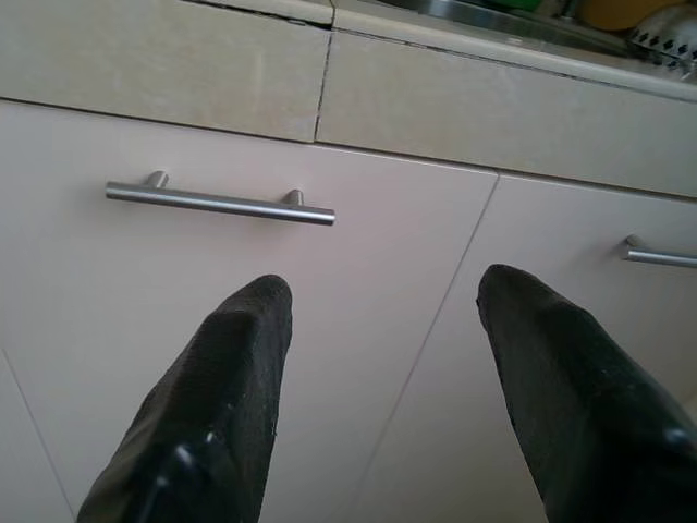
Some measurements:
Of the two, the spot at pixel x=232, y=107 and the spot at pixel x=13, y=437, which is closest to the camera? The spot at pixel x=232, y=107.
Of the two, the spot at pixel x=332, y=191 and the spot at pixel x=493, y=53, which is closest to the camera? The spot at pixel x=493, y=53.
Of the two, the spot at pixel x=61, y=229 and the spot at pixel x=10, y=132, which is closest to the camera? The spot at pixel x=10, y=132.
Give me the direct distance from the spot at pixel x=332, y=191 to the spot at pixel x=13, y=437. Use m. 0.451 m.
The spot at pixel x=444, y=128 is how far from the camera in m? 0.306 m.
